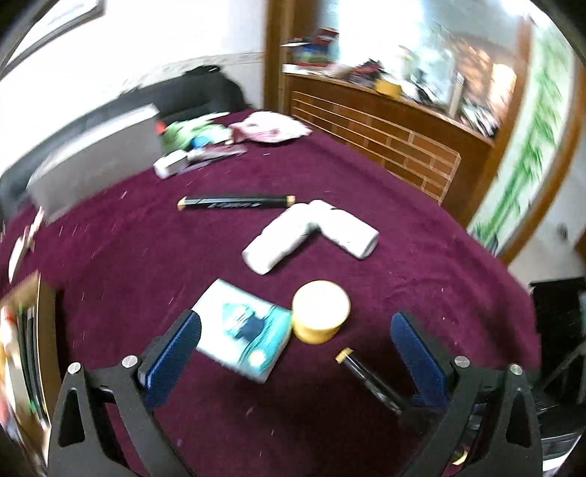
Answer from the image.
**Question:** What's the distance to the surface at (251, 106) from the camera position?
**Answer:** 139.8 cm

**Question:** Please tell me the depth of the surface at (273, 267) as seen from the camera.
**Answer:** 21.3 cm

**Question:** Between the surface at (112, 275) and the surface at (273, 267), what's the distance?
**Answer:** 18.0 cm

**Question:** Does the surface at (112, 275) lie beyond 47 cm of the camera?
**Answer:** no

